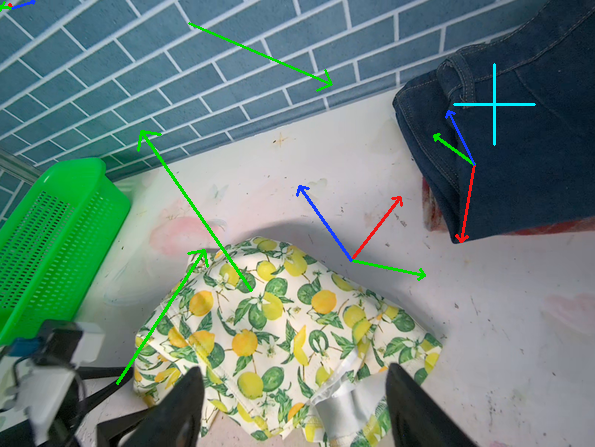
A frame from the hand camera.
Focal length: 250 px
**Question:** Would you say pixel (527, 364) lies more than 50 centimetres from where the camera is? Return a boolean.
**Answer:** false

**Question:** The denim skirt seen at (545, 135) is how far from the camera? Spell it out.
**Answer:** twenty-three centimetres

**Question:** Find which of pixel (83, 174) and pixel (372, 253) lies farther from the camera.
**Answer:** pixel (83, 174)

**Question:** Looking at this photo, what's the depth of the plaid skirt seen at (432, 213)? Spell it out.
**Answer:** thirty centimetres

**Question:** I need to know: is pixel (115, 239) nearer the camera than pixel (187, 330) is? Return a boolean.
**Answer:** false

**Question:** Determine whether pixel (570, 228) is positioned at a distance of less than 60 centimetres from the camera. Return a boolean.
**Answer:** true

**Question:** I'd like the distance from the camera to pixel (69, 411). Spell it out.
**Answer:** twenty-three centimetres

